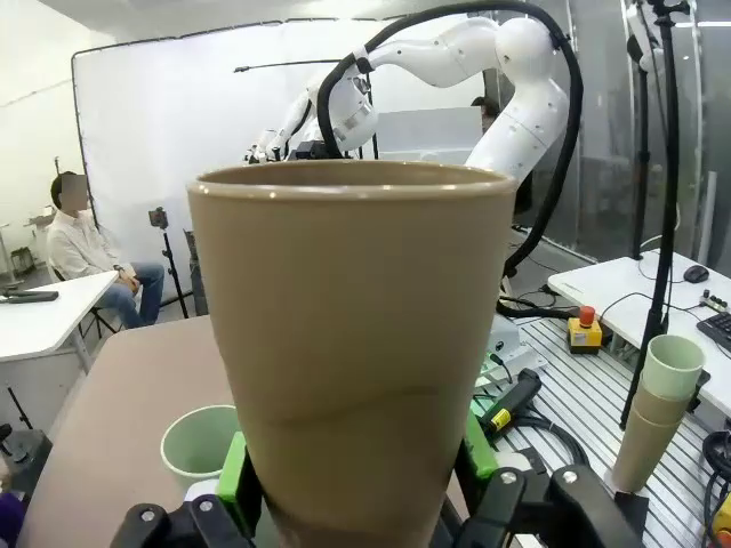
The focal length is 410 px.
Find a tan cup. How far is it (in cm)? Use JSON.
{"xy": [348, 341], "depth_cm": 6.9}
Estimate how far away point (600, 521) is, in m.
0.070
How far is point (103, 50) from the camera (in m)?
2.295
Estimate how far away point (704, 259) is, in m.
1.721
